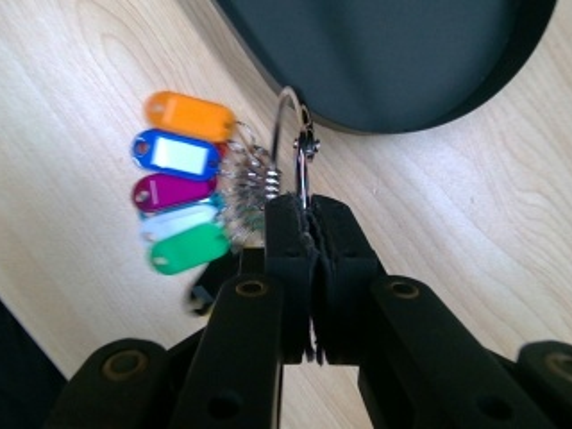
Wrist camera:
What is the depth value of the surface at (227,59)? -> about 21 cm
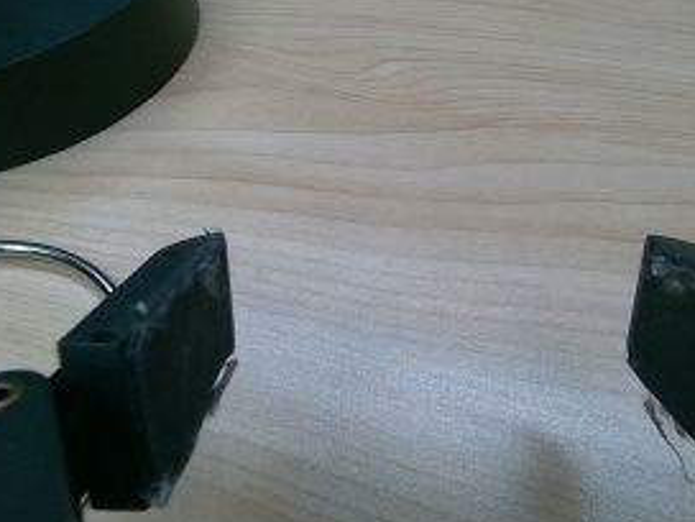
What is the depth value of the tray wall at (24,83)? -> about 15 cm
